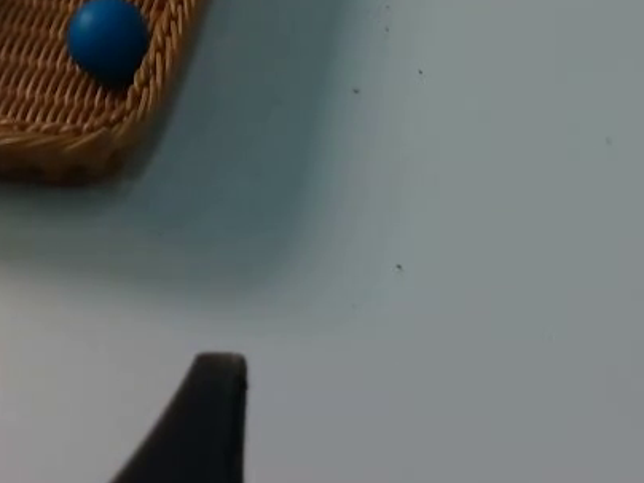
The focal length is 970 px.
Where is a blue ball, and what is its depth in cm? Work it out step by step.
Pixel: (107, 32)
Endpoints: (89, 74), (126, 0)
Span in the image = sqrt((126 - 89)^2 + (74 - 0)^2) = 83 px
Actual span ≈ 4.5 cm
Distance from the camera = focal length * actual span / span in the image = 970 * 4.5 / 83 = 52.6 cm
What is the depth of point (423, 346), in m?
0.44
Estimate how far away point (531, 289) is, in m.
0.46
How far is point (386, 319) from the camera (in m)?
0.45
